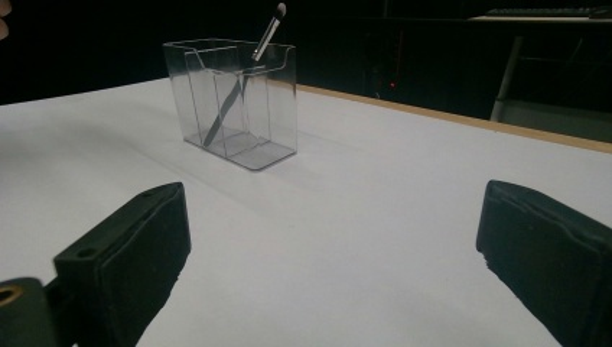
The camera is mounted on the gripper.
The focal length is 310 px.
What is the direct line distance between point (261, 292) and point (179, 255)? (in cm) Approx. 9.8 cm.
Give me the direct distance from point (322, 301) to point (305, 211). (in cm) Approx. 7.9 cm.
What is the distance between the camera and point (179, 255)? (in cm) Approx. 7.9 cm.
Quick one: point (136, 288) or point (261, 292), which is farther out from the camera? Point (261, 292).
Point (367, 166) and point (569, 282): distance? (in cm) Approx. 23.2 cm.
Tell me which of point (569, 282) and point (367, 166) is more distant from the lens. Point (367, 166).
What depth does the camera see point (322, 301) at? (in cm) Approx. 16.1 cm.
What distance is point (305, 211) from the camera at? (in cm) Approx. 23.0 cm.
